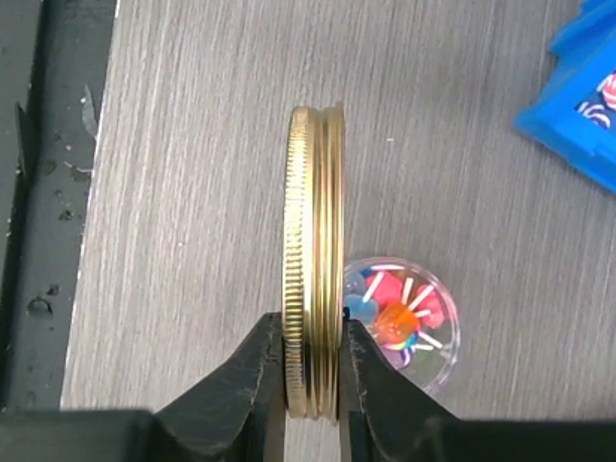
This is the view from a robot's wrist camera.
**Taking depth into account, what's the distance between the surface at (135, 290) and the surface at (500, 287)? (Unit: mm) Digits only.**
229

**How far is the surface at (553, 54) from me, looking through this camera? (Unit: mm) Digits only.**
370

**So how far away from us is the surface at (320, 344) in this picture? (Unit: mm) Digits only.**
121

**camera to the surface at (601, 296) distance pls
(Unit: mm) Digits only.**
374

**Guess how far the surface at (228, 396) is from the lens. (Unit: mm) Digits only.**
91

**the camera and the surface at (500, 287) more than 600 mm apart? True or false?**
false

